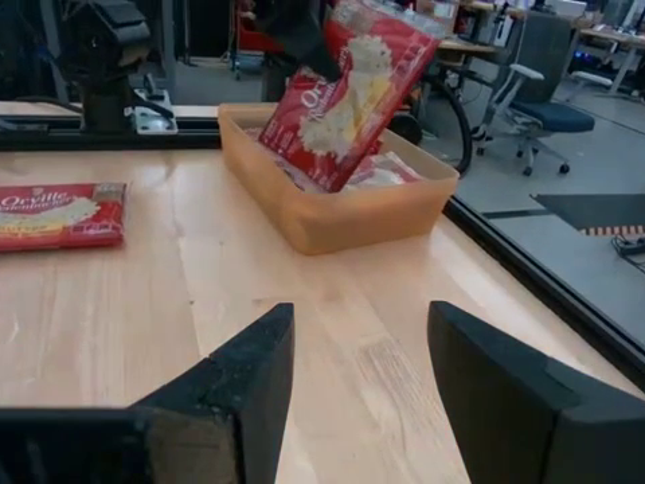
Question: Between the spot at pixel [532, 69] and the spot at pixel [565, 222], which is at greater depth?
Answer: the spot at pixel [532, 69]

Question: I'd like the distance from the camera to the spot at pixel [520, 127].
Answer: 310.4 cm

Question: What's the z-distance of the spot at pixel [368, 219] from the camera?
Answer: 40.2 cm

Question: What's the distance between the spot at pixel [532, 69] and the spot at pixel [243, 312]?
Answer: 333.9 cm

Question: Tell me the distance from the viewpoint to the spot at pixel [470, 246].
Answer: 45.6 cm

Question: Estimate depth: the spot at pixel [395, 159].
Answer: 50.5 cm

